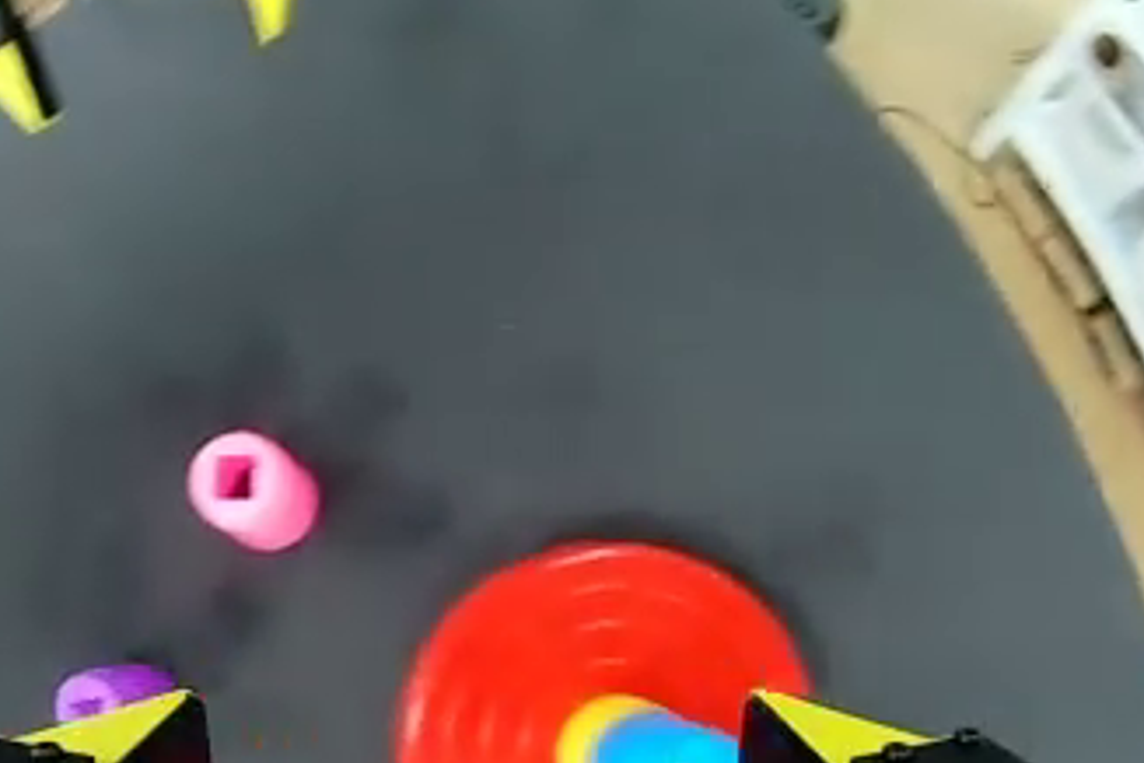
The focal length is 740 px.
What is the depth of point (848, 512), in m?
0.32
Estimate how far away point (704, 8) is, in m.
0.40
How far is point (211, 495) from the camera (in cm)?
25.7
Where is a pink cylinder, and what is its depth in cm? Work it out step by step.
Location: (250, 488)
Edges: (226, 534), (282, 445)
Apparent span = √((282 - 226)² + (534 - 445)²) = 105 px
True span ≈ 3.9 cm
Distance = focal length × true span / apparent span = 740 × 3.9 / 105 = 27.5 cm
